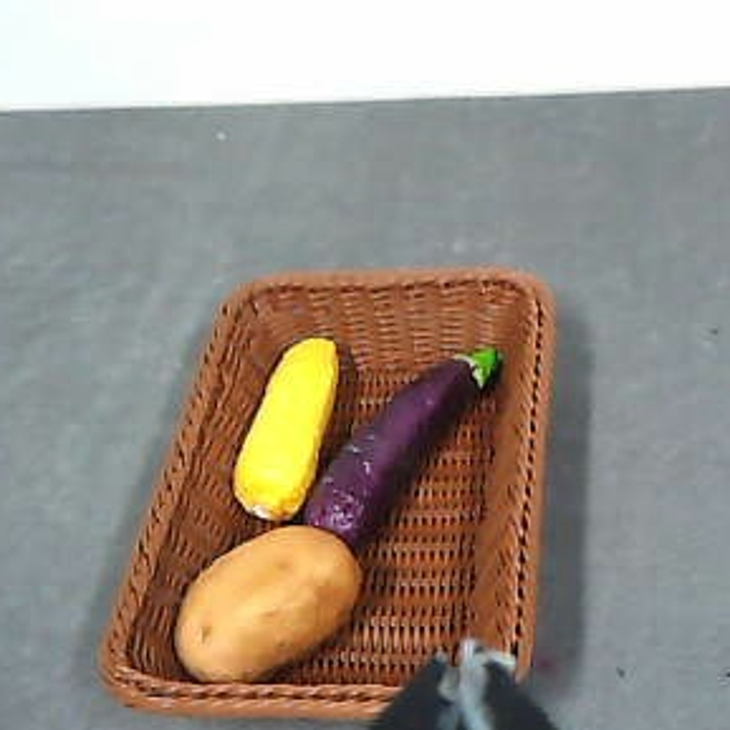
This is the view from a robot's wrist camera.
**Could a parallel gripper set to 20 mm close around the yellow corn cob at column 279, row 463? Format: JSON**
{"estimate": false}

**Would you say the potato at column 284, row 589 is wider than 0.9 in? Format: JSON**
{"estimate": true}

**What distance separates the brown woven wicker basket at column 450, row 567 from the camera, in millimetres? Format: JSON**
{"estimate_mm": 581}

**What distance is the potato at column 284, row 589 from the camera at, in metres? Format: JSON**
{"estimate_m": 0.509}

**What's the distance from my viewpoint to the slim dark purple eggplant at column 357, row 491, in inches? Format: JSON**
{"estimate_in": 22.1}

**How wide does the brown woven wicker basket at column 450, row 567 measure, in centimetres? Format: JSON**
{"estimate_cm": 19.3}

